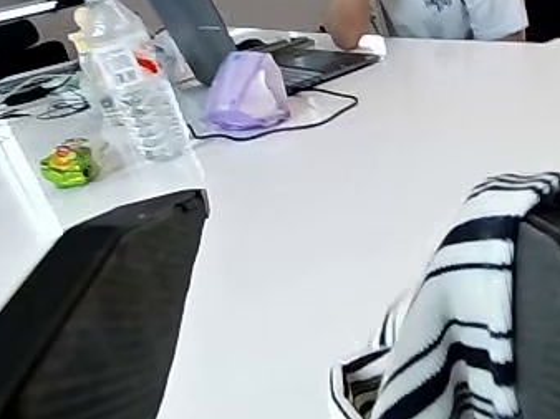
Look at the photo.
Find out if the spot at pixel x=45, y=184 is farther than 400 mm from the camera Yes.
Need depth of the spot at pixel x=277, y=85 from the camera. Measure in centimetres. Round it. About 67 cm.
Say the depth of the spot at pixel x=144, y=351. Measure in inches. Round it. About 3 in.
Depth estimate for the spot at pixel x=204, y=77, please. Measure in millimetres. About 921 mm.
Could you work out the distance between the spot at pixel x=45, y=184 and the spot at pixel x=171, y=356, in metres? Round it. About 0.67 m.
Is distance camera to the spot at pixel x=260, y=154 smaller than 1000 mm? Yes.
